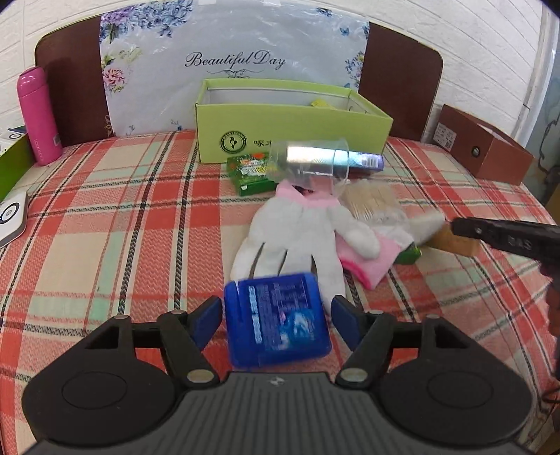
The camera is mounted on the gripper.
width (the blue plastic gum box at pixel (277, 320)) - 5.2cm
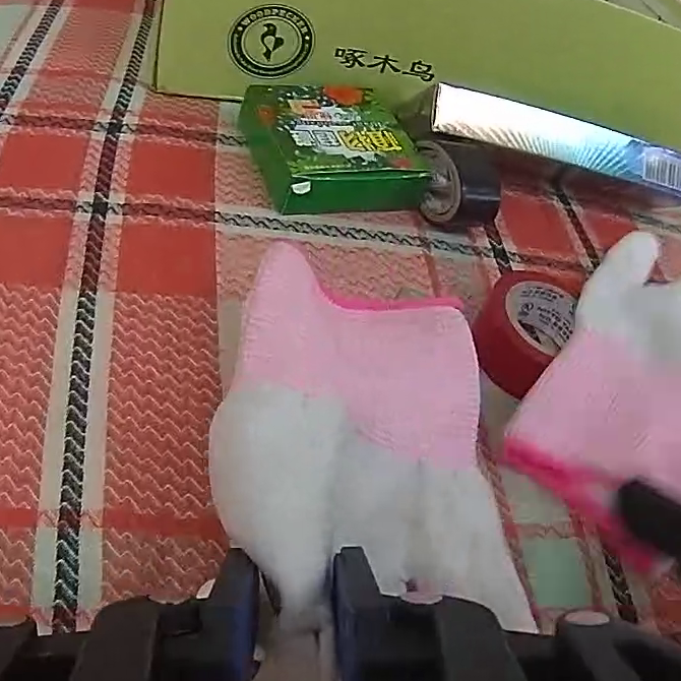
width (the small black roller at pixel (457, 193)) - 2.8cm
